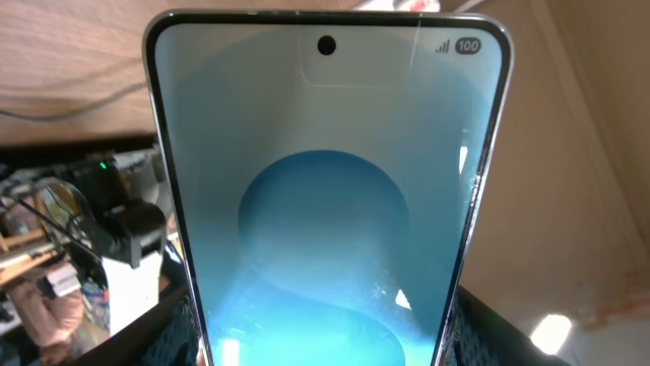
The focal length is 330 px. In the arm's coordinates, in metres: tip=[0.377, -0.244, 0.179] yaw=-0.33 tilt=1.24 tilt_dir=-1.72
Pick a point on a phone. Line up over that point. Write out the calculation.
Phone: at (328, 110)
Going straight down, the gripper lands at: (322, 300)
Gap right in the image ≈ 0.025 m
Gap up in the image ≈ 0.023 m
Image right, in the arm's axes = (cos(yaw), sin(yaw)) = (cos(-0.33), sin(-0.33)) = (0.946, -0.324)
Image up, in the arm's axes = (-sin(yaw), cos(yaw)) = (0.324, 0.946)
Move = gap right * image right + gap up * image up = 0.025 * (0.946, -0.324) + 0.023 * (0.324, 0.946) = (0.031, 0.014) m
Target = tip + move = (0.377, -0.244) + (0.031, 0.014) = (0.408, -0.230) m
Distance to move = sqrt(0.031^2 + 0.014^2) = 0.034 m
Lined up already (within 0.02 m)? 0.034 >= 0.02, so no
